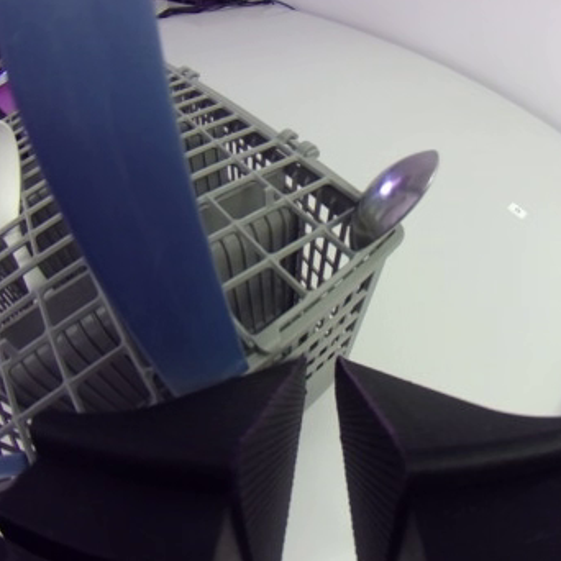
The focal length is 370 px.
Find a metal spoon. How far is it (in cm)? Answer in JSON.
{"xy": [401, 187], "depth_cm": 13.0}
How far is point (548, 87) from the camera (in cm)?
44.2
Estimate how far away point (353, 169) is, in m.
0.329
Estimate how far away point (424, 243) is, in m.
0.281
